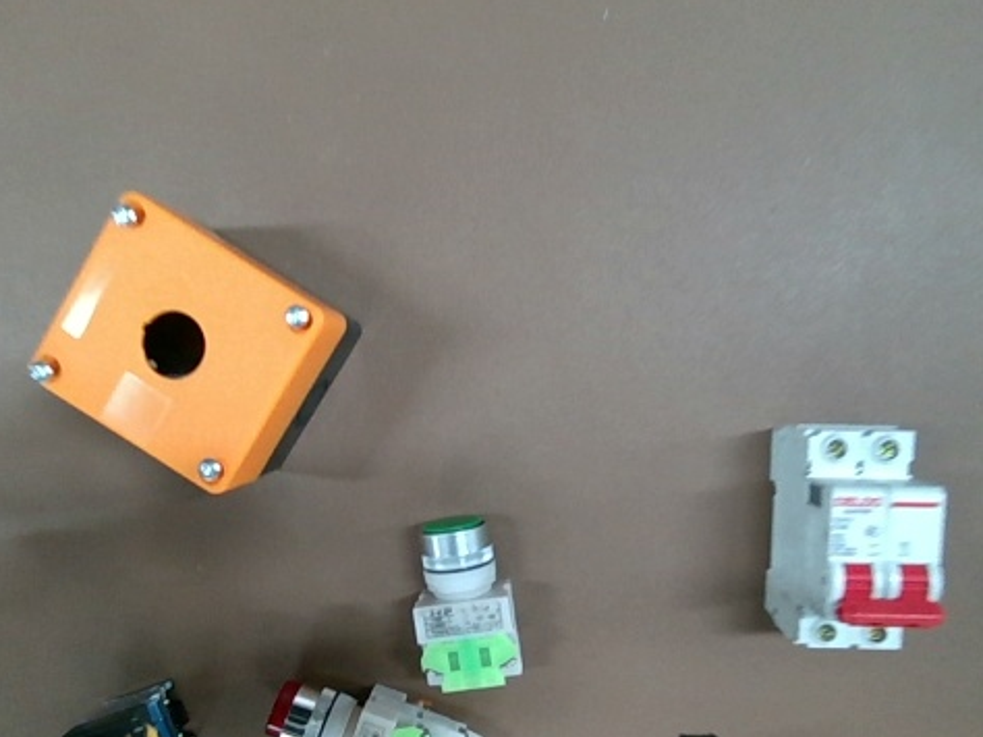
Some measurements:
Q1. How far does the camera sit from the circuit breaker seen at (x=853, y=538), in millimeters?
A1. 255 mm

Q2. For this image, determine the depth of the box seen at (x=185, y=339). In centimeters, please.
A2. 27.5 cm

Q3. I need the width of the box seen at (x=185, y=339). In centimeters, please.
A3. 9.9 cm

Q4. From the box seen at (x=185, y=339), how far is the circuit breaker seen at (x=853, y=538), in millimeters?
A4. 231 mm

